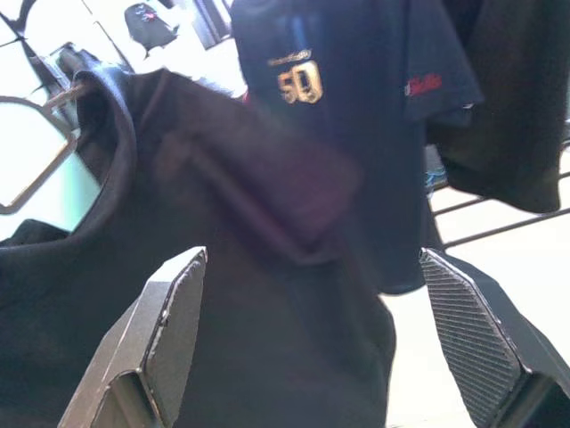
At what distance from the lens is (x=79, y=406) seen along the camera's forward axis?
0.063 metres

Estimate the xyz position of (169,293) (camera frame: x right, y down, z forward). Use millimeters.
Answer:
(-27, 20, 84)

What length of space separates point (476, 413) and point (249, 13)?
0.591 metres

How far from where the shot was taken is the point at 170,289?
0.281ft

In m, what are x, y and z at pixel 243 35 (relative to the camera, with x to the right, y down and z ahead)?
(-0.066, -0.284, 0.582)

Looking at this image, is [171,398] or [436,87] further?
[436,87]

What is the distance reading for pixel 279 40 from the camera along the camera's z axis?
54.5cm

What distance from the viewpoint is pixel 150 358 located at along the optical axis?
0.071 meters

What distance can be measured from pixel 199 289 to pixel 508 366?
7.6cm

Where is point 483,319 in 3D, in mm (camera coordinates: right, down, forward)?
(45, 25, 81)

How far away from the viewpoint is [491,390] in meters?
0.076

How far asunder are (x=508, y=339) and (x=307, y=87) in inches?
21.13

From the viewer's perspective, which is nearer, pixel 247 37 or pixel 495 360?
pixel 495 360

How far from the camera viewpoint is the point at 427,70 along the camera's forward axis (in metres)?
0.431

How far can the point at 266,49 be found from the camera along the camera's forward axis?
571 millimetres

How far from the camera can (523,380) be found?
0.222 feet

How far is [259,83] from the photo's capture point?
0.622m

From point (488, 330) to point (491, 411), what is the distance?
0.058 feet

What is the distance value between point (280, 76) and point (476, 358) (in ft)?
1.867

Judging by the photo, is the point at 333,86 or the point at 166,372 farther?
the point at 333,86
